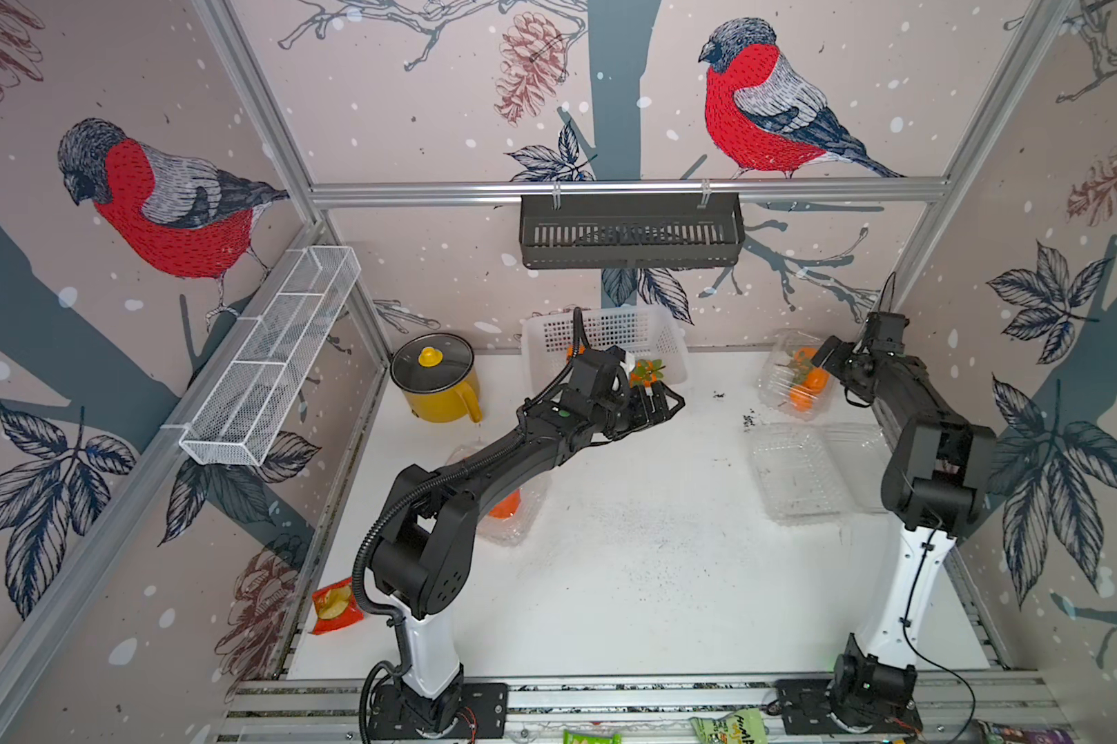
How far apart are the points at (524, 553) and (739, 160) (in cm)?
82.7
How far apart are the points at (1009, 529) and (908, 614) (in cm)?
34.5
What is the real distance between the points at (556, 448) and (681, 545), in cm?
40.4
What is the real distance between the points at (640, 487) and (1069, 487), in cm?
64.4
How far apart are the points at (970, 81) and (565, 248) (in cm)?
75.3
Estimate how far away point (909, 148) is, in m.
0.900
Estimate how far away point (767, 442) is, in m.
1.046
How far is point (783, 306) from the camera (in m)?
1.193
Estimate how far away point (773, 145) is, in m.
0.913
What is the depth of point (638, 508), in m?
0.965
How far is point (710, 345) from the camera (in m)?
1.265
